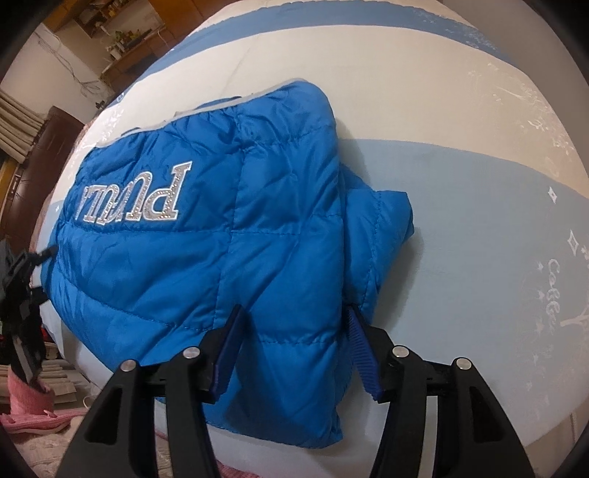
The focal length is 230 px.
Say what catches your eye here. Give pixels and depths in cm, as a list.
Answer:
- bedspread [479, 221]: 13.1 cm
- folded bright blue quilted jacket [206, 257]: 13.1 cm
- tucked sleeve [383, 228]: 12.0 cm

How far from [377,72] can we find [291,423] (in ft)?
1.077

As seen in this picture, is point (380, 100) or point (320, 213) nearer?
point (320, 213)

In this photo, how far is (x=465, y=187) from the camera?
5.50 inches

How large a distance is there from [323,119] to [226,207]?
9.0 cm

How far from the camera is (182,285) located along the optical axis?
126mm

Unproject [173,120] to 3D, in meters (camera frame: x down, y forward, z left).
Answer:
(-0.137, 0.184, 0.127)

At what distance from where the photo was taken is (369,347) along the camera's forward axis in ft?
0.261

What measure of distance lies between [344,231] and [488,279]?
11.9 cm

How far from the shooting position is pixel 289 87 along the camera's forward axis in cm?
15.7

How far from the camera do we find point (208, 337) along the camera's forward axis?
0.085 meters

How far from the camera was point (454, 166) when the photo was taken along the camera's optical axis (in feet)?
0.479

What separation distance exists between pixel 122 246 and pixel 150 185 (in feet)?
0.178

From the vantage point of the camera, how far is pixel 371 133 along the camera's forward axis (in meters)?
0.171

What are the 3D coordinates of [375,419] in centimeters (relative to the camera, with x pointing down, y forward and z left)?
(11.6, 11.5, -5.5)

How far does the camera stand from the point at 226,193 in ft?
0.460

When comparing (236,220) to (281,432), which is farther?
(236,220)

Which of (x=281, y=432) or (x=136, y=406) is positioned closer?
(x=136, y=406)
